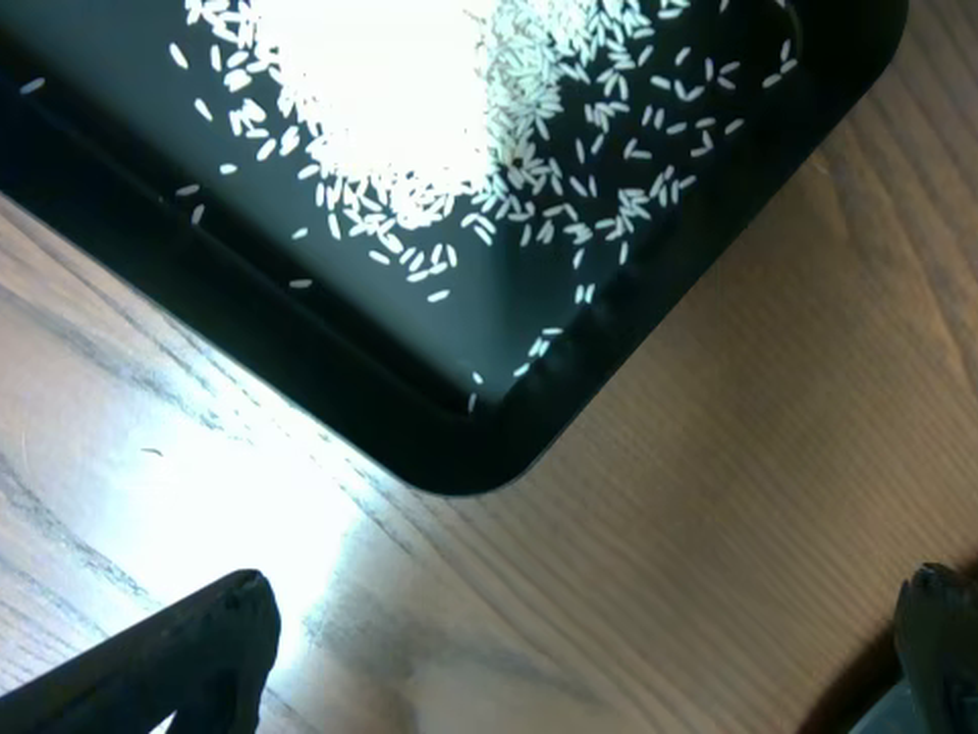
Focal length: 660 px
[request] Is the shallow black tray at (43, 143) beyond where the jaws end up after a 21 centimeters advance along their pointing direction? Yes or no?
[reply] no
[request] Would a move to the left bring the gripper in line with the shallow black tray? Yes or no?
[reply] yes
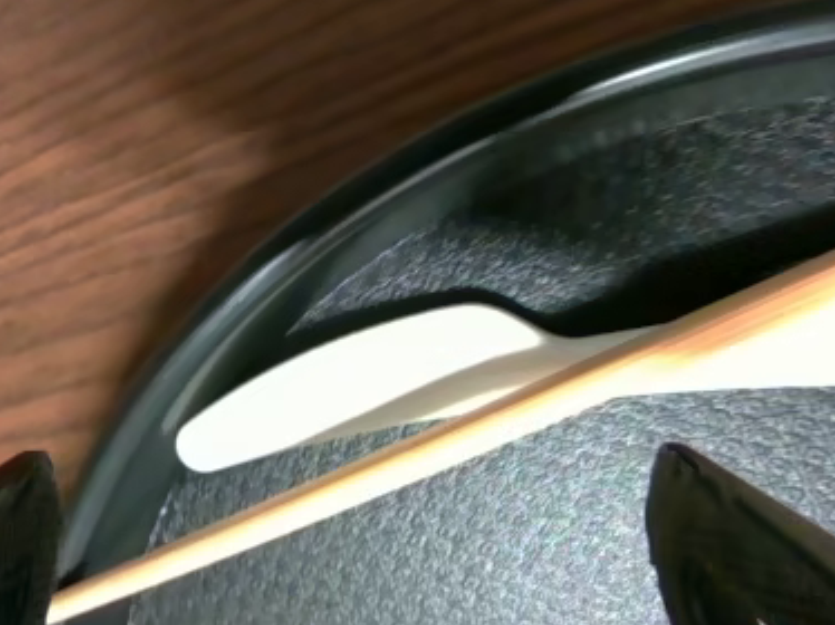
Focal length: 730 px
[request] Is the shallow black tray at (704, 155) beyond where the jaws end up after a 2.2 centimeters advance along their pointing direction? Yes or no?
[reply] yes
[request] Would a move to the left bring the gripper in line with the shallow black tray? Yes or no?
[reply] no
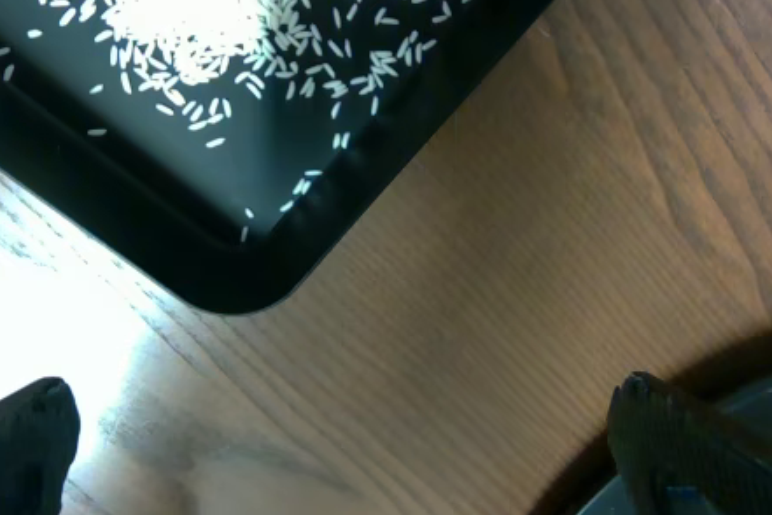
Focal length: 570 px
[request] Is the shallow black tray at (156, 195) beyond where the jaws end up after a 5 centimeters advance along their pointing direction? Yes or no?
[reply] yes
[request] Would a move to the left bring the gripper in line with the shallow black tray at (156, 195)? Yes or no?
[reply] yes
